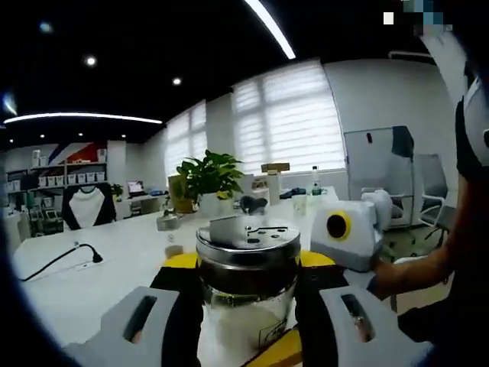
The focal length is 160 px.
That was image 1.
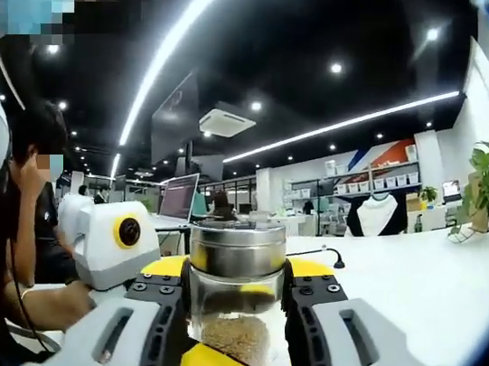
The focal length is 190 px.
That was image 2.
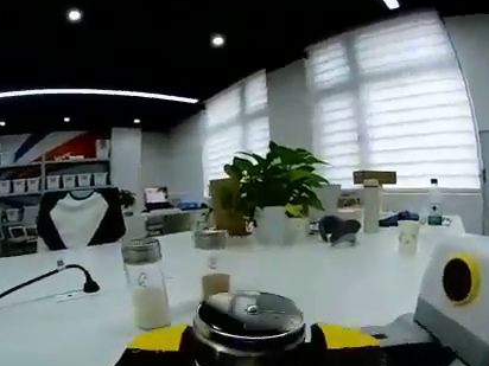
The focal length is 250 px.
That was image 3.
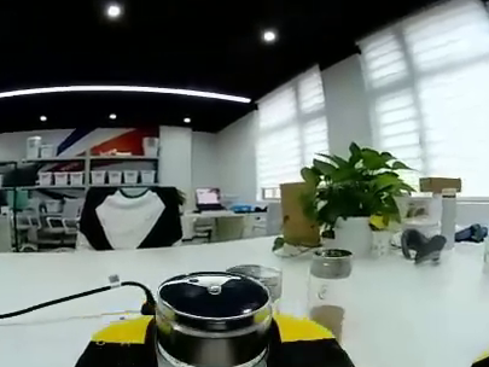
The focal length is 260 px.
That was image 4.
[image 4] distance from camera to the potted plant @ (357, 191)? 0.72 m.
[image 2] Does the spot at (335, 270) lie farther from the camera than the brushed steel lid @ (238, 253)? Yes
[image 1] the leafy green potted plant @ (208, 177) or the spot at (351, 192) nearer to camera The nearer one is the leafy green potted plant @ (208, 177).
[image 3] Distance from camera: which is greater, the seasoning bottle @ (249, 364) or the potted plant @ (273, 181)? That's the potted plant.
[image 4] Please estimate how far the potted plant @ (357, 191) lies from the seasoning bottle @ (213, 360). Roughly 0.74 m.
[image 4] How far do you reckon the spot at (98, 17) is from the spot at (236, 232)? Somewhere around 3.05 m.
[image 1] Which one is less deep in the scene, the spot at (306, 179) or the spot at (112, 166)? The spot at (306, 179), I think.
